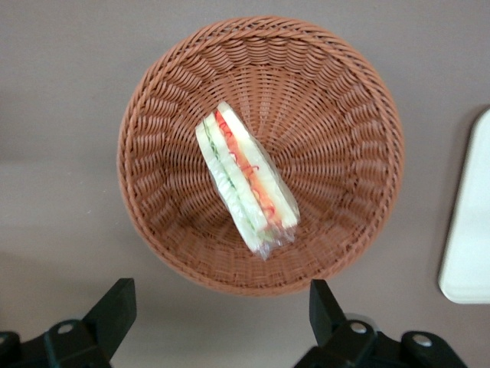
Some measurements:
**If this image were split down the middle into two tiles, which tile would hold the part of the basket seen at (344,115), right or left?**
right

**If the robot turned its wrist camera as little as possible so that the basket seen at (344,115) ended up dead centre, would it turn left or right?**
right

